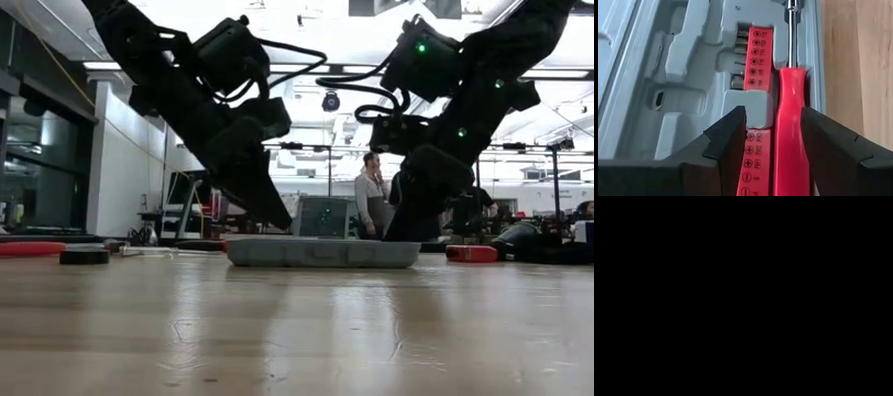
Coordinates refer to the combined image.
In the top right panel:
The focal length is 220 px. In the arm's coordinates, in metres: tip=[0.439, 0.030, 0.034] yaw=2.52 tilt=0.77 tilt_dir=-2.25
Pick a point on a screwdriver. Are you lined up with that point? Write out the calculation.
Screwdriver: pixel (789, 116)
Going straight down, the gripper lands at: (769, 122)
Error right in the picture: about 0.010 m
Error up in the picture: about 0.003 m
Picture right, in the arm's axes = (cos(yaw), sin(yaw)) = (cos(2.52), sin(2.52)) = (-0.813, 0.582)
Picture up, in the arm's axes = (-sin(yaw), cos(yaw)) = (-0.582, -0.813)
Move = error right * picture right + error up * picture up = 0.010 * (-0.813, 0.582) + 0.003 * (-0.582, -0.813) = (-0.010, 0.003) m
Target = tip + move = (0.439, 0.030) + (-0.010, 0.003) = (0.429, 0.033) m
Distance to move = sqrt((-0.010)^2 + 0.003^2) = 0.010 m
Lined up (within 0.02 m)? 0.010 < 0.02, so yes
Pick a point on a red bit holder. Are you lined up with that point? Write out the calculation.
Red bit holder: pixel (759, 56)
Going straight down, the gripper lands at: (769, 122)
Error right in the picture: about -0.006 m
Error up in the picture: about 0.044 m
Picture right, in the arm's axes = (cos(yaw), sin(yaw)) = (cos(2.52), sin(2.52)) = (-0.813, 0.582)
Picture up, in the arm's axes = (-sin(yaw), cos(yaw)) = (-0.582, -0.813)
Move = error right * picture right + error up * picture up = -0.006 * (-0.813, 0.582) + 0.044 * (-0.582, -0.813) = (-0.021, -0.039) m
Target = tip + move = (0.439, 0.030) + (-0.021, -0.039) = (0.418, -0.009) m
Distance to move = sqrt((-0.021)^2 + (-0.039)^2) = 0.044 m
Lined up (within 0.02 m)? 0.044 >= 0.02, so no
